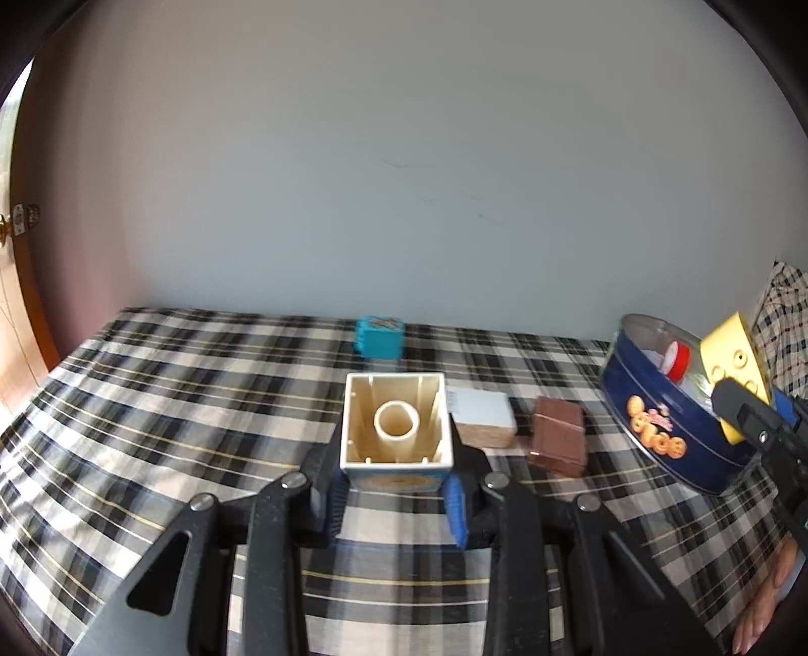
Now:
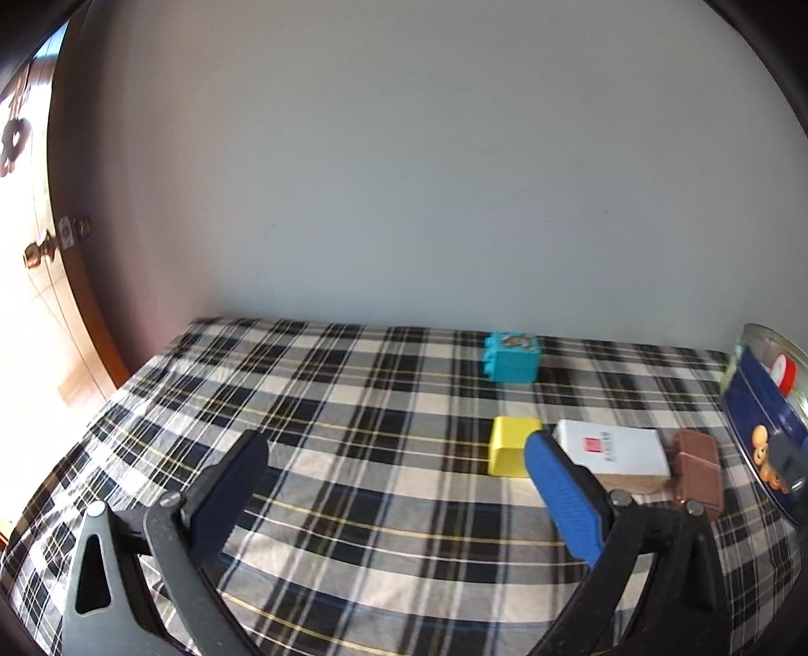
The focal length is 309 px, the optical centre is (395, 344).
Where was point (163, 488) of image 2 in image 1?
[95, 442]
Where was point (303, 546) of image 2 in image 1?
[199, 475]
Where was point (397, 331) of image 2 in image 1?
[291, 319]
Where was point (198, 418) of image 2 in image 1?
[125, 386]
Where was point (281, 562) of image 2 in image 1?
[180, 487]
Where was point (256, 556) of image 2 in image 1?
[163, 484]
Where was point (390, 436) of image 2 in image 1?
[274, 395]
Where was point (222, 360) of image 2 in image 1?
[145, 341]
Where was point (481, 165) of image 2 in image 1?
[368, 178]
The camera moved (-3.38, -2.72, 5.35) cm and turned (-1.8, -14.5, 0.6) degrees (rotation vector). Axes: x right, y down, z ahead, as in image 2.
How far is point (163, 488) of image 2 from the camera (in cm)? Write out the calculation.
Same point in image 1: (95, 442)
Lens distortion: too large to triangulate
Depth ≈ 15.4 cm
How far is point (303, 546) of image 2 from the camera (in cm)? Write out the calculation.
Same point in image 1: (199, 475)
Lens distortion: too large to triangulate
Depth ≈ 13.4 cm
